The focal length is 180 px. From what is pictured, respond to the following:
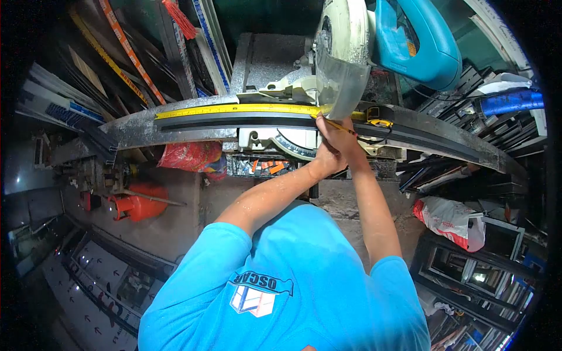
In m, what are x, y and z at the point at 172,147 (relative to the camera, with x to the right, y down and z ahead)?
(-0.549, -0.200, 0.776)

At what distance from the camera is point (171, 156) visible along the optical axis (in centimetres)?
81.4

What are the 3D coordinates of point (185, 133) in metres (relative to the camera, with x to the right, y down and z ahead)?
(-0.314, -0.176, 0.517)

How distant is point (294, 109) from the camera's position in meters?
0.450

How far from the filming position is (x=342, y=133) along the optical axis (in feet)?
1.184

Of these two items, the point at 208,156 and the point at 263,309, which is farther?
the point at 208,156

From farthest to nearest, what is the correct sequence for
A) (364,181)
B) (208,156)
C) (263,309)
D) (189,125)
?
(208,156)
(189,125)
(364,181)
(263,309)

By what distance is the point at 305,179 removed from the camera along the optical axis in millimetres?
397

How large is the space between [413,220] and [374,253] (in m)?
1.421

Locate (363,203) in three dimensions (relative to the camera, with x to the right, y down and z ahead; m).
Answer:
(0.184, 0.037, 0.369)

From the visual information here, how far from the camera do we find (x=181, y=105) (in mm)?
508

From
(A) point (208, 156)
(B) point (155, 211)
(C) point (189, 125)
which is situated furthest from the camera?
(B) point (155, 211)

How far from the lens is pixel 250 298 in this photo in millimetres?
179

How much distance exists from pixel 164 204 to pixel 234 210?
4.148ft

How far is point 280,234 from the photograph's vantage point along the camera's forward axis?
34.1 cm

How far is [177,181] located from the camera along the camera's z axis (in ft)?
4.258

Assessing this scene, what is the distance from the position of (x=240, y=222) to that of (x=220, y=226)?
1.34 inches

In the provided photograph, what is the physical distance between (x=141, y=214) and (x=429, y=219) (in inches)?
90.86

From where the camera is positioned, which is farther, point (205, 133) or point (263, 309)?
point (205, 133)

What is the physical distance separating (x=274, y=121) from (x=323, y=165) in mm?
191

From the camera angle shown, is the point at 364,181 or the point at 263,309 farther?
the point at 364,181

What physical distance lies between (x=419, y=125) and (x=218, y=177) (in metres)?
1.385

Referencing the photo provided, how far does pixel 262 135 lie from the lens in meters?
0.512
